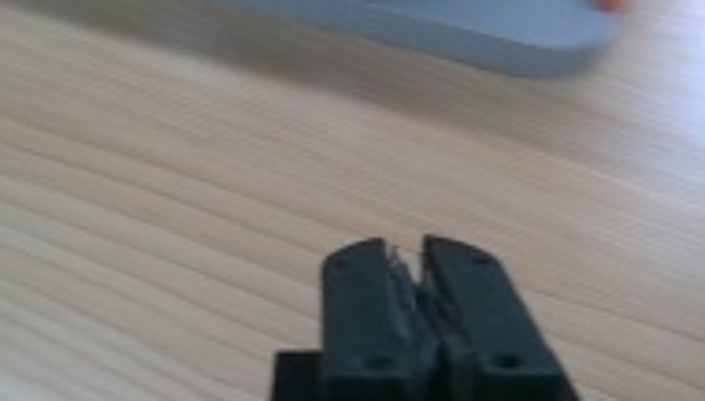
[request] Which is closer to where the photo was taken from, the point at x=640, y=61 or the point at x=16, y=157?
[reply] The point at x=16, y=157
[request] Distance of the point at x=573, y=35 from the lens in centimeters?
[reply] 27.1 centimetres
[request] When you look at this picture and think about how far things are from the camera, which would you say is nearer, the point at x=250, y=191 or the point at x=447, y=90?
[reply] The point at x=250, y=191
